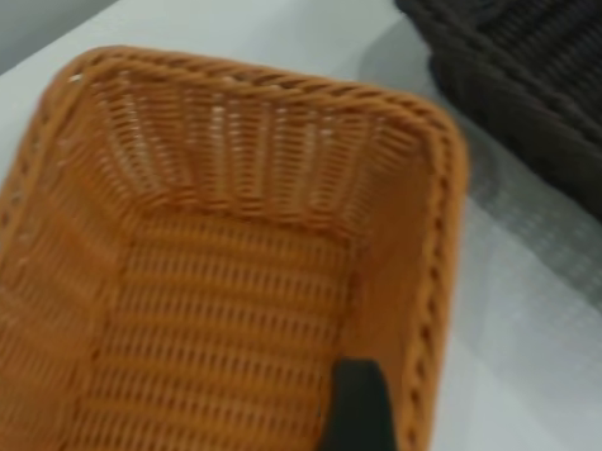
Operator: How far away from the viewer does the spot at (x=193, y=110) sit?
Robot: About 37.2 cm.
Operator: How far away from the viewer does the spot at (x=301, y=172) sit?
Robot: About 38.5 cm.
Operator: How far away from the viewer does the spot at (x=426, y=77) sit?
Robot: About 46.1 cm.
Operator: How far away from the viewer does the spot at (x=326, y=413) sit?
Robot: About 36.6 cm.
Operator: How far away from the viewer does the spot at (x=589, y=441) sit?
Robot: About 36.8 cm.
